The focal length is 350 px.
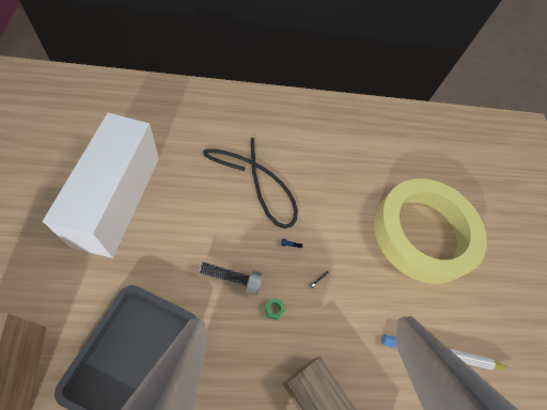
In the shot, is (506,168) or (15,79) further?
(506,168)

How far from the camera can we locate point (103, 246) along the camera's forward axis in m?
0.293

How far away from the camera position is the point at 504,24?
6.539ft

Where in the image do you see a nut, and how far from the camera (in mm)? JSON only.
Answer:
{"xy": [277, 303], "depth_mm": 316}

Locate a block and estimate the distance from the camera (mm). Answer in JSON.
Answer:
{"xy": [105, 187], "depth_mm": 290}

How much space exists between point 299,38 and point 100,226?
555mm

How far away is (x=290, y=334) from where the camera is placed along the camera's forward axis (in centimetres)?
31.0

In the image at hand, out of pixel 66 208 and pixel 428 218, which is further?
pixel 428 218

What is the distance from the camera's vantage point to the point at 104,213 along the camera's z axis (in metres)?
0.280

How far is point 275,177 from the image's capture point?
38.0cm

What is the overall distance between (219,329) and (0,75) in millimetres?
382

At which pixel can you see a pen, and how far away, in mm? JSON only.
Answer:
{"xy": [465, 356], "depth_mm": 313}

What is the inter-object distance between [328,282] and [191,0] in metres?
0.548

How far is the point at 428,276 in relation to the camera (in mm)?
335

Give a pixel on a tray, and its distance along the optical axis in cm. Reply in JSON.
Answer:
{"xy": [121, 350], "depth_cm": 28.4}

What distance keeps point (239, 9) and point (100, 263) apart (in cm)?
51.6

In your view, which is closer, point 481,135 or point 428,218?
point 428,218

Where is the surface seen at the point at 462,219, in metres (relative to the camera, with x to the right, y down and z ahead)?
(0.200, 0.015, 0.371)

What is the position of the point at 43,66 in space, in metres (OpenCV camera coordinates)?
(-0.273, -0.164, 0.414)

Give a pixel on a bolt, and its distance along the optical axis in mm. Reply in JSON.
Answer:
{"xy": [234, 278], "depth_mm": 312}

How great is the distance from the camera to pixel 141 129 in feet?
1.055

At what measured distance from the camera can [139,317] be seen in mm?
297
